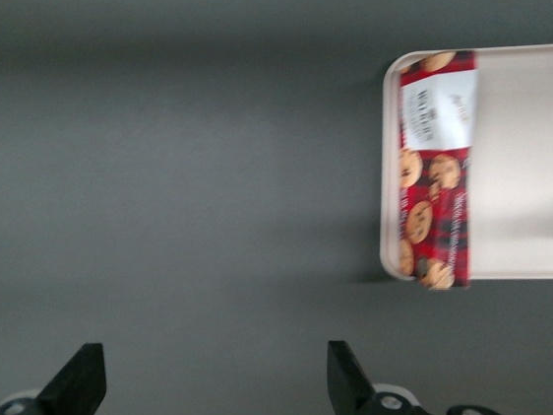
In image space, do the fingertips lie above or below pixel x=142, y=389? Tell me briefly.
The fingertips appear above pixel x=142, y=389 in the frame.
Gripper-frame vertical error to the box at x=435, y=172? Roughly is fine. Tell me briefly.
Approximately 6 cm up.
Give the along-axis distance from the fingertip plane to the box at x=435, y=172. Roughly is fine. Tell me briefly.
I'd say 27 cm.
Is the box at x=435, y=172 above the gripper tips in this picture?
Yes.
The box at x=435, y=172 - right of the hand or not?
Yes
